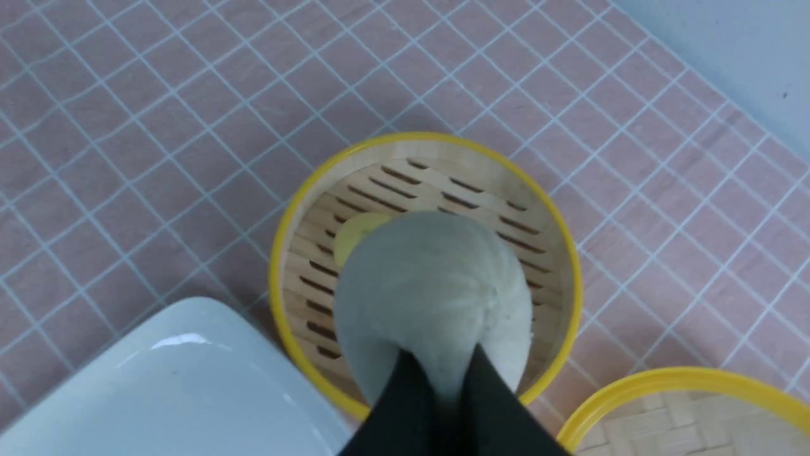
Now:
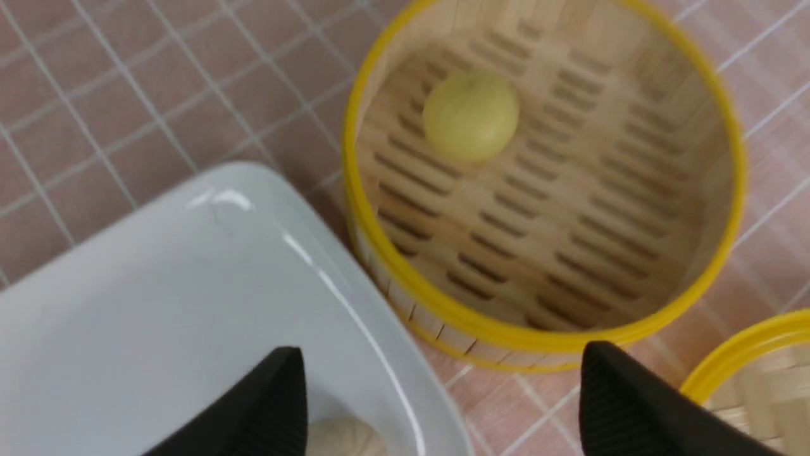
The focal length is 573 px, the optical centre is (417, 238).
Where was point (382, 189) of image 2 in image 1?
[309, 305]
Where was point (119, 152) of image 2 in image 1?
[95, 287]
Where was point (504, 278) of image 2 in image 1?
hidden
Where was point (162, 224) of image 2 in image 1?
[135, 352]
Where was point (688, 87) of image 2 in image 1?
[540, 205]
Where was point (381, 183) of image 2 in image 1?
[308, 301]
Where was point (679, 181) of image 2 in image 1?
[540, 277]
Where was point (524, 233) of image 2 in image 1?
hidden
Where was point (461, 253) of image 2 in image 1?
hidden
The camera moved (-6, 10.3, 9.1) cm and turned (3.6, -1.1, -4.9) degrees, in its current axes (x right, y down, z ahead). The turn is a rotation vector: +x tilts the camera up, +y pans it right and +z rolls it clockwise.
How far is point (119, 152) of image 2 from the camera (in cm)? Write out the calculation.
Same point in image 1: (95, 287)
Lens distortion: small
Without the rotation = (95, 287) rotated by (-3.6, 1.1, 4.9) degrees = (103, 296)
Disparity in y = 296 - 152 = 144 px
Pixels from centre = 296 - 238 = 58 px
Depth = (focal length * move down - pixels from centre * move ahead) / disparity = (573 * 10.3 - 58 * 9.1) / 144 = (5901.9 - 527.8) / 144 = 5374.1 / 144 = 37.3 cm
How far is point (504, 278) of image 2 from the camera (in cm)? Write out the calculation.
Same point in image 1: hidden, so can't triangulate
Depth by eye ≈ 33.1 cm
